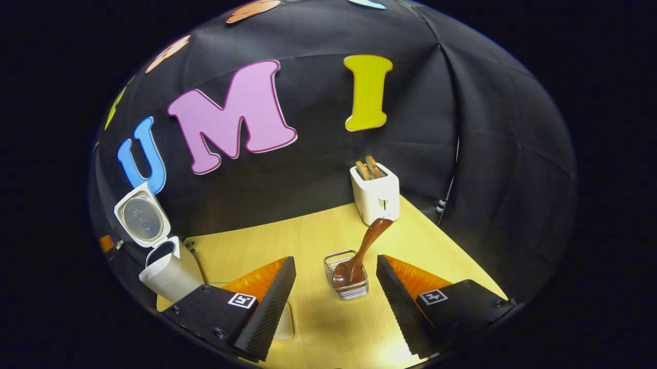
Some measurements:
Locate the wooden spoon with one point.
(362, 251)

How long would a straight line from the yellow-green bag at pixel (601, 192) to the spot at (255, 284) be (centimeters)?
Not found

depth from camera for the spot at (413, 237)
(in centimeters)
43.0

Give a pixel on the white toaster, and its distance along the optical axis in centimeters.
(378, 197), 46.9cm

Do you have the table in sight? Yes or no?
Yes

